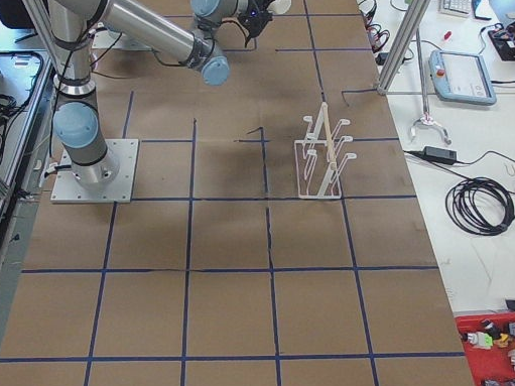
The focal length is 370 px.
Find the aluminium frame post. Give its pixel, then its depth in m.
(421, 0), 1.096 m
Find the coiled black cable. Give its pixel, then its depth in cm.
(480, 206), 123.6 cm
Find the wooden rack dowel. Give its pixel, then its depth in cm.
(331, 156), 103.1 cm
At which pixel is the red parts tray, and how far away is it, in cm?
(507, 353), 100.0 cm
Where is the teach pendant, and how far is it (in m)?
(458, 77), 1.520 m
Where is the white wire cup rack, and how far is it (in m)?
(319, 165), 1.232 m
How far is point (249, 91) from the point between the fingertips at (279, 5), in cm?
32.9
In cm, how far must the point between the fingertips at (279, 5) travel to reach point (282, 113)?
34.8
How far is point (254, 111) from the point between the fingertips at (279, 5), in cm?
35.0
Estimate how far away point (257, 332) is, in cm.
97.6
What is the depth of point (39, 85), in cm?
234.9
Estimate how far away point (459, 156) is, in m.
1.34
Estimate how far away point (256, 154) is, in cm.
126.6
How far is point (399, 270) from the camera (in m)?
1.05
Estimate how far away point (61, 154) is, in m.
1.25
